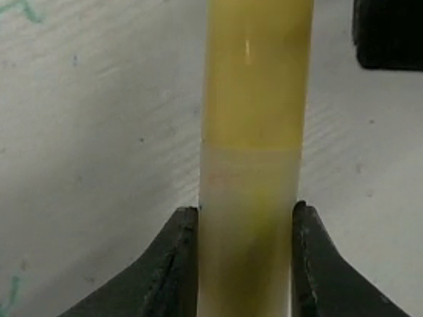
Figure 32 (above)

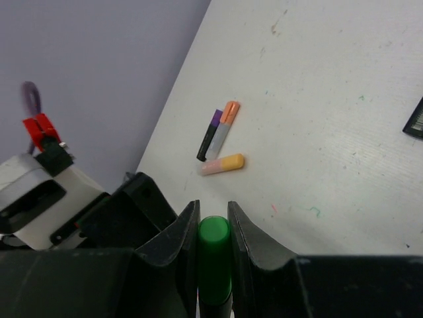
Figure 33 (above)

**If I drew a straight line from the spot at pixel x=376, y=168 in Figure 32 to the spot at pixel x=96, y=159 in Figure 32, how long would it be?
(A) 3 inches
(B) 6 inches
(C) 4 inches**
C

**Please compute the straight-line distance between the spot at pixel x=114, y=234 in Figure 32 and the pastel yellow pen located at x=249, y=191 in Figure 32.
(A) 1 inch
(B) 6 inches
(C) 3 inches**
C

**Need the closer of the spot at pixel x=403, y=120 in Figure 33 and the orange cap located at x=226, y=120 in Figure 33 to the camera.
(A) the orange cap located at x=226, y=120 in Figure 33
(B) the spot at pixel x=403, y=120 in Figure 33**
B

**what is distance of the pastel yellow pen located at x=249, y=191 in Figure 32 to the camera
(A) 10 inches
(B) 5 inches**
B

